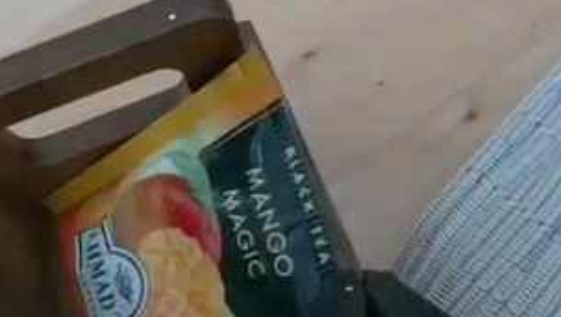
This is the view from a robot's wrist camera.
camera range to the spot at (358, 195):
0.159 m
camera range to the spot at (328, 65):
0.173 m
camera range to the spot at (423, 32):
0.175 m
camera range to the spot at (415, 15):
0.177 m
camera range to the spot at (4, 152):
0.126 m
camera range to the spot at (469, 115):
0.165 m
